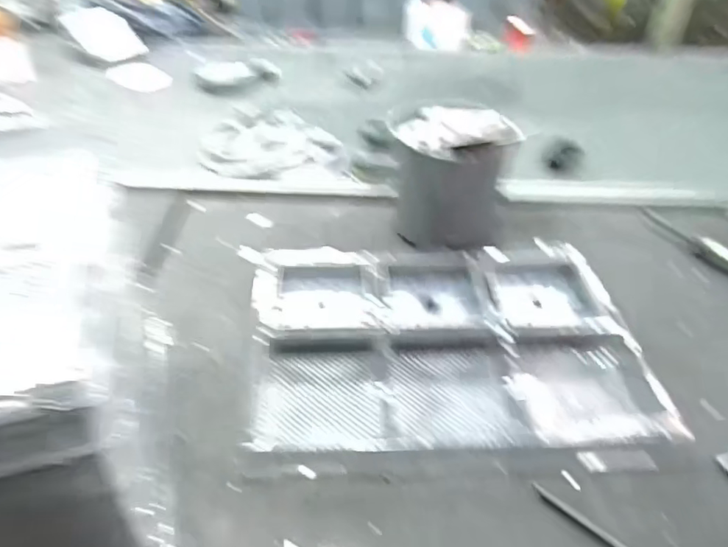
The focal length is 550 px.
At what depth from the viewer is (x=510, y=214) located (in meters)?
1.03

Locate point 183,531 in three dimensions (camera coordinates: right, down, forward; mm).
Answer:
(-162, 231, 495)

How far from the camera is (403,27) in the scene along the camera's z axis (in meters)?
1.80

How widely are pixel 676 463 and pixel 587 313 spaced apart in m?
0.23

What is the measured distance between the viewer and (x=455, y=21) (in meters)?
1.78

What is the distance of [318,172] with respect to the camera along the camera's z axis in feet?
3.39

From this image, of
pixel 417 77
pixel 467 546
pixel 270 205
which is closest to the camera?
pixel 467 546

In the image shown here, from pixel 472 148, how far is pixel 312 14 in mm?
1346

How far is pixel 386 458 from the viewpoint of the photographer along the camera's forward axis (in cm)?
57.8

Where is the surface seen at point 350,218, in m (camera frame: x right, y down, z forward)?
(-0.022, -0.092, 0.934)

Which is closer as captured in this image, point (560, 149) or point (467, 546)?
point (467, 546)

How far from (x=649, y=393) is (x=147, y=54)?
150.8 cm

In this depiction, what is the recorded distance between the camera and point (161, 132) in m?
1.08

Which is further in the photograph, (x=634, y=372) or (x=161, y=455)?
(x=634, y=372)

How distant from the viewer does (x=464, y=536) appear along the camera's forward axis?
1.724 ft

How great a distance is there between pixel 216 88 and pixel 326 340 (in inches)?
38.26

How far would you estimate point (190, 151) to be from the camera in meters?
1.05

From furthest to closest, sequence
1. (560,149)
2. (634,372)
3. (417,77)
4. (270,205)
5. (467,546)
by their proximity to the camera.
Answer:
1. (417,77)
2. (560,149)
3. (270,205)
4. (634,372)
5. (467,546)

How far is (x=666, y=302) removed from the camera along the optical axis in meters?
0.80

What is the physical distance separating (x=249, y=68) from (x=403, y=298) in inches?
38.45

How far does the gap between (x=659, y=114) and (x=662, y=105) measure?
2.4 cm

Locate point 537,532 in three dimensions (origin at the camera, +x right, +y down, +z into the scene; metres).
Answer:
(0.163, 0.243, 0.518)

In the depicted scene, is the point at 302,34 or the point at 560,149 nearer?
the point at 560,149
